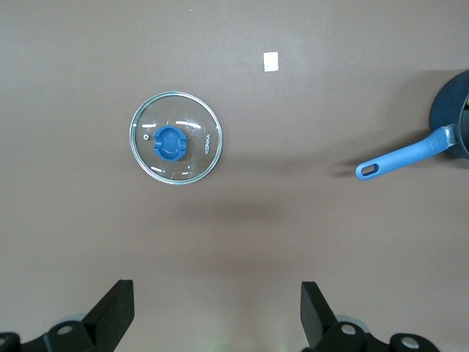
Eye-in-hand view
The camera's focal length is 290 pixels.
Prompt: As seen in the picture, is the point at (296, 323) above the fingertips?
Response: Nope.

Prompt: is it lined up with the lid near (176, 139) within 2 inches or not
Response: Nope.

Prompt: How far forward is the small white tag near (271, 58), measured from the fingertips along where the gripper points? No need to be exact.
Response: 35 centimeters.

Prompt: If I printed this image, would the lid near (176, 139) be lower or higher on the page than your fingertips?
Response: Higher.

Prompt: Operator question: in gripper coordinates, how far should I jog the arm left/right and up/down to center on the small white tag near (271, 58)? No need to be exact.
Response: Right 7 centimeters; up 24 centimeters.

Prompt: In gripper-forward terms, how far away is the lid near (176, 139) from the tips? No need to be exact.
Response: 32 centimeters.

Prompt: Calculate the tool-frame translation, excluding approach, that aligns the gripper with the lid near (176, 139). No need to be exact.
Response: Left 9 centimeters; up 10 centimeters.

